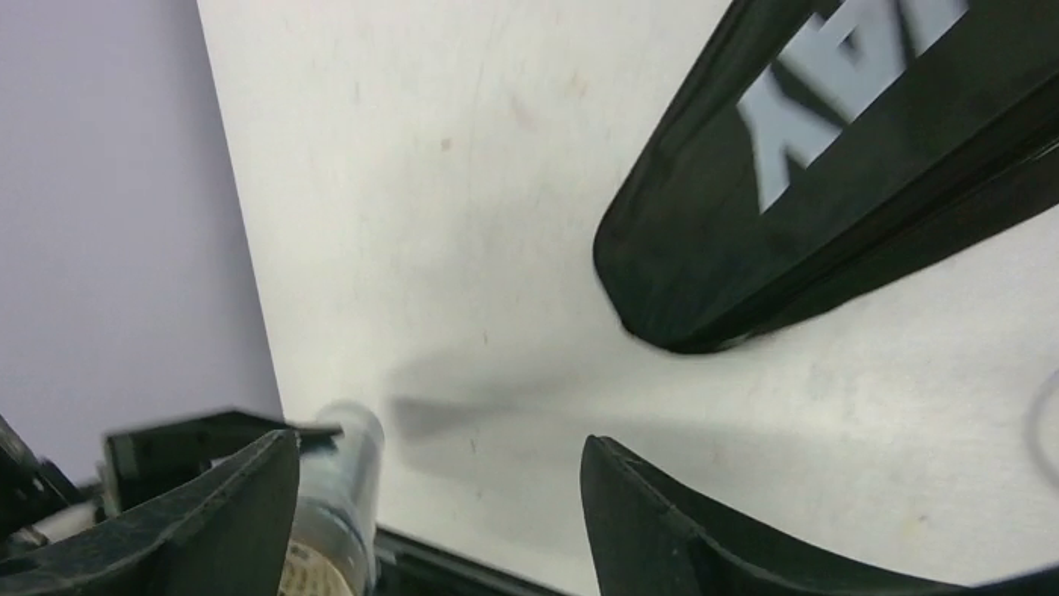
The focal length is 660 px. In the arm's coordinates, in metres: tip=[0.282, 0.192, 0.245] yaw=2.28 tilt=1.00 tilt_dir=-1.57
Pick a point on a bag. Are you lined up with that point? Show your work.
Bag: at (876, 129)
Going straight down, the gripper lands at: (841, 303)
Error right in the image ≈ 0.004 m
Error up in the image ≈ 0.075 m
Image right, in the arm's axes = (cos(yaw), sin(yaw)) = (cos(2.28), sin(2.28)) = (-0.651, 0.759)
Image up, in the arm's axes = (-sin(yaw), cos(yaw)) = (-0.759, -0.651)
Move = error right × image right + error up × image up = 0.004 × (-0.651, 0.759) + 0.075 × (-0.759, -0.651) = (-0.060, -0.046) m
New position = tip + move = (0.282, 0.192) + (-0.060, -0.046) = (0.222, 0.146) m
Length of the move = √((-0.060)² + (-0.046)²) = 0.076 m
Lined up (within 0.02 m)? 0.076 ≥ 0.02, so no
